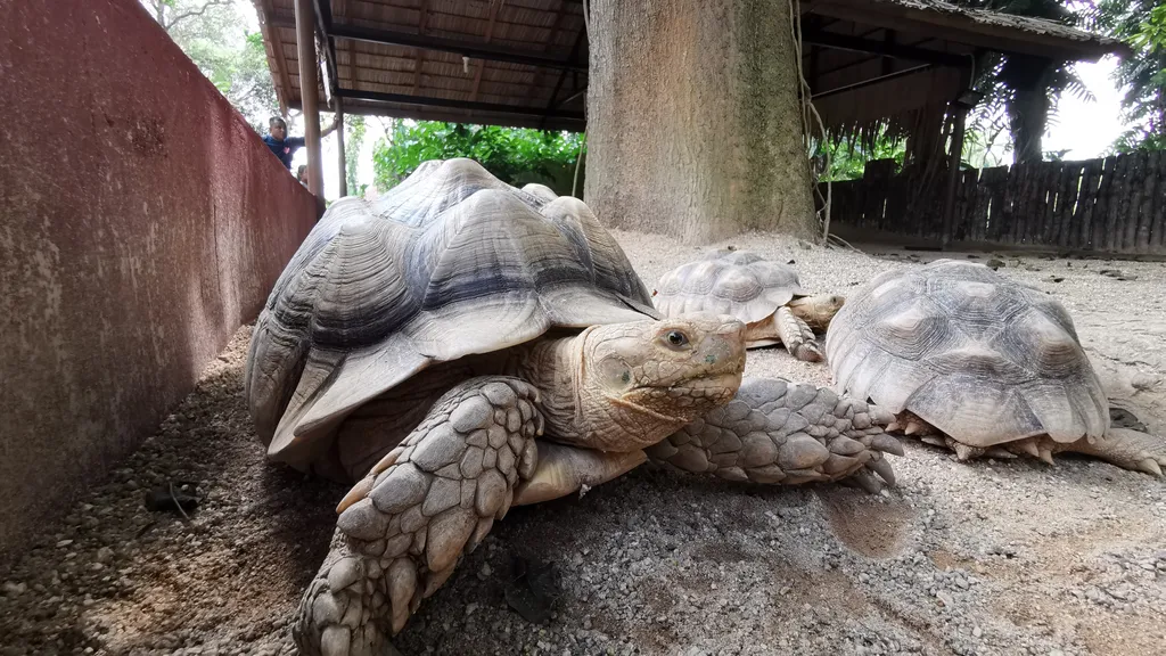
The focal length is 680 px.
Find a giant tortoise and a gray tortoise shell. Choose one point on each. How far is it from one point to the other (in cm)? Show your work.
Giant tortoise: at (750, 300), depth ~ 178.9 cm
Gray tortoise shell: at (424, 295), depth ~ 85.5 cm
Gap in the image plane ~ 64.8 cm
Depth gap = 178.9 - 85.5 = 93.4 cm
Straight-line distance = sqrt(gap in the image plane**2 + depth gap**2) = sqrt(64.8**2 + 93.4**2) = 113.7 cm
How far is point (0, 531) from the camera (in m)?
0.72
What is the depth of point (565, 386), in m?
0.83
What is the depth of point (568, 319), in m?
0.84
